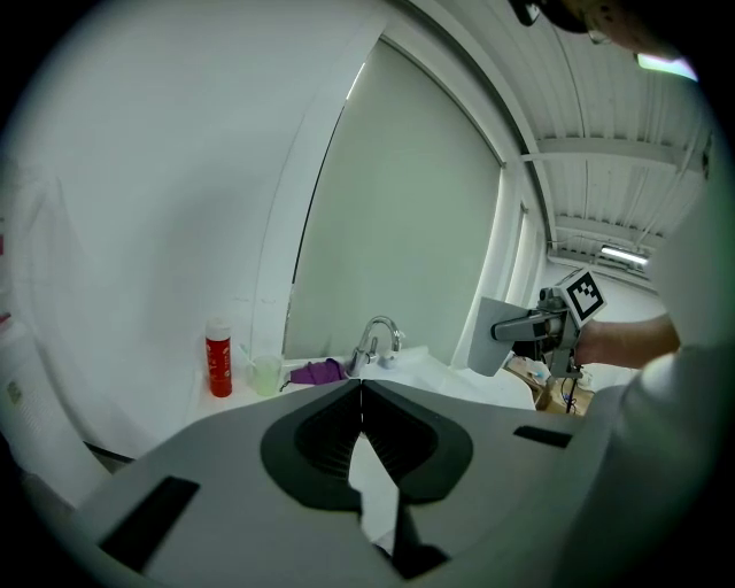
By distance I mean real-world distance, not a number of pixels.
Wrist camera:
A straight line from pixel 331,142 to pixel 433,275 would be 0.88 m long.
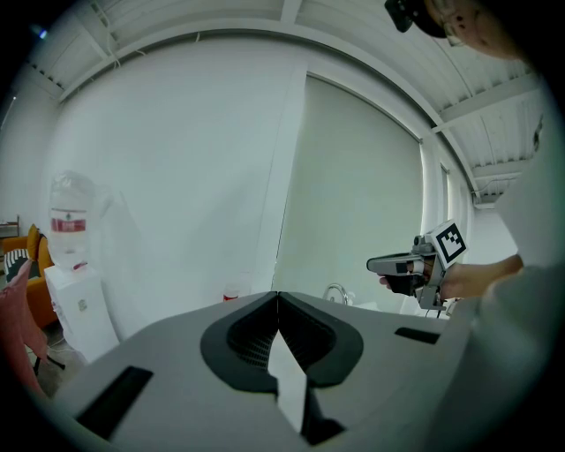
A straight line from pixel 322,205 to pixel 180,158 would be 0.81 m long.
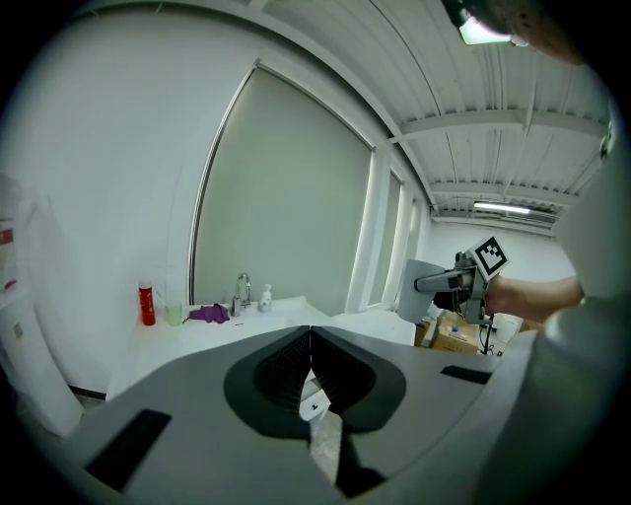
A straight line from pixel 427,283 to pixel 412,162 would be 2.70 m long.
